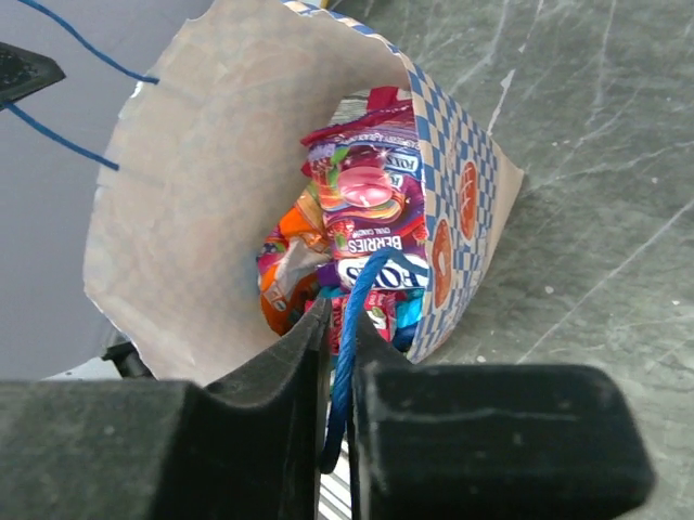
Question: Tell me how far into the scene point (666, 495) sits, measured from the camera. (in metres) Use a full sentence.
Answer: Point (666, 495) lies at roughly 0.337 m from the camera.

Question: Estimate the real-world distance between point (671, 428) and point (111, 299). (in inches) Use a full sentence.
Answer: The actual distance between point (671, 428) and point (111, 299) is close to 17.7 in.

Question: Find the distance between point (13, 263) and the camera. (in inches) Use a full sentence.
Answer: From the viewpoint of this photo, point (13, 263) is 24.6 in away.

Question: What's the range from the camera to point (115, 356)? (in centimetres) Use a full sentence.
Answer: Looking through the camera, point (115, 356) is about 48.6 cm away.

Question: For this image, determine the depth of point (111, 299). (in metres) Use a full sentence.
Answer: The z-distance from the camera to point (111, 299) is 0.308 m.

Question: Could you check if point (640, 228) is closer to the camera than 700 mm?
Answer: Yes

